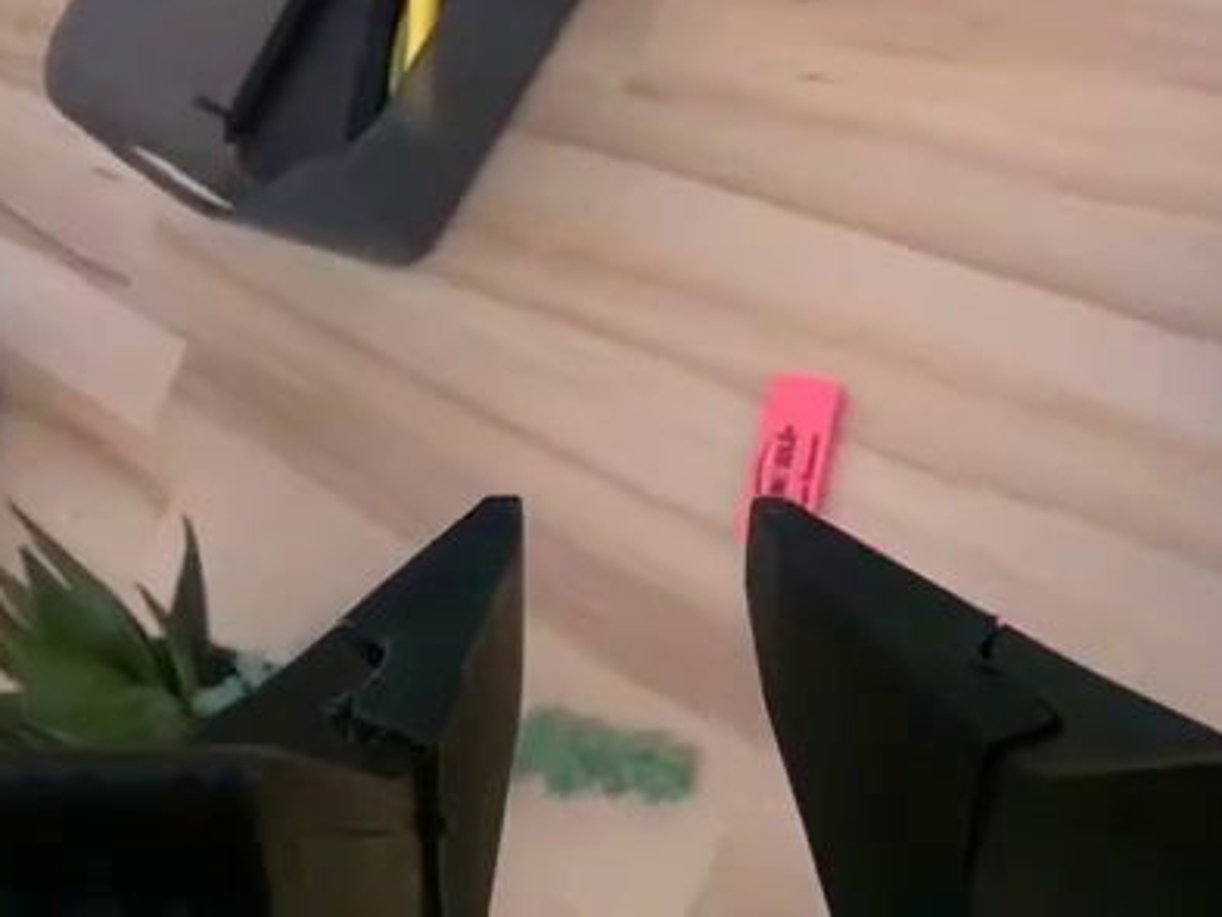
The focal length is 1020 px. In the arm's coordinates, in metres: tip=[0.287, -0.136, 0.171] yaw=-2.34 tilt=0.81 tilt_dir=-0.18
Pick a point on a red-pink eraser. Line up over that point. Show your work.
Red-pink eraser: at (797, 449)
Going straight down, the gripper lands at: (946, 609)
Error right in the image ≈ -0.034 m
Error up in the image ≈ 0.044 m
Image right, in the arm's axes = (cos(yaw), sin(yaw)) = (cos(-2.34), sin(-2.34)) = (-0.696, -0.718)
Image up, in the arm's axes = (-sin(yaw), cos(yaw)) = (0.718, -0.696)
Move = error right × image right + error up × image up = -0.034 × (-0.696, -0.718) + 0.044 × (0.718, -0.696) = (0.055, -0.006) m
Target = tip + move = (0.287, -0.136) + (0.055, -0.006) = (0.342, -0.142) m
Length of the move = √(0.055² + (-0.006)²) = 0.055 m
Lined up before the move (within 0.02 m)? 0.055 ≥ 0.02, so no
